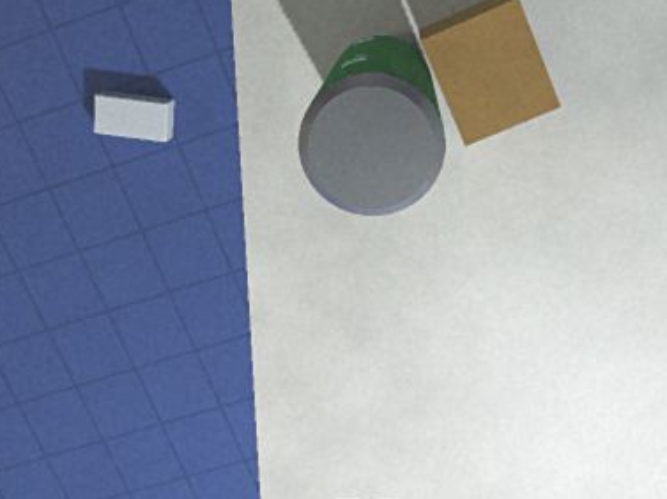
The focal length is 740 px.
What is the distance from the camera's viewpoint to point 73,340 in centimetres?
45.9

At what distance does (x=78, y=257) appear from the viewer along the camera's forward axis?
43.8cm

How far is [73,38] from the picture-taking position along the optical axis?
0.389 meters

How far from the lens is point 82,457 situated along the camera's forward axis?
19.31 inches

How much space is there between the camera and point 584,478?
0.463 metres

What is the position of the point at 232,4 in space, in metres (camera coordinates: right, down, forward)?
(-0.052, -0.126, 0.374)

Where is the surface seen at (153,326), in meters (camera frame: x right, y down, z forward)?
(-0.105, 0.044, 0.451)

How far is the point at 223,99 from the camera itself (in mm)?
395

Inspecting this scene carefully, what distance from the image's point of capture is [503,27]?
0.318 m

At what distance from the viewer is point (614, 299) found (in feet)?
1.370

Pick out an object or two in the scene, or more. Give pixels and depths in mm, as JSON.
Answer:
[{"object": "can", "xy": [374, 130], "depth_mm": 257}, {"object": "block", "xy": [489, 68], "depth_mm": 325}]
